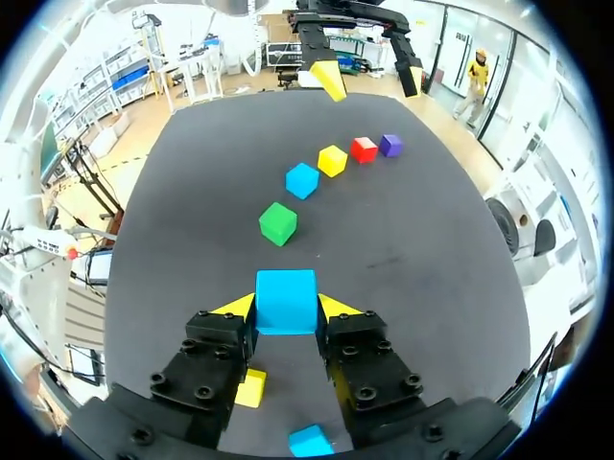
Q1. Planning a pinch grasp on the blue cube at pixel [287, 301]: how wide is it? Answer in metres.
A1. 0.029

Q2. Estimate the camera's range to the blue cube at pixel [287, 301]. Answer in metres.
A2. 0.091

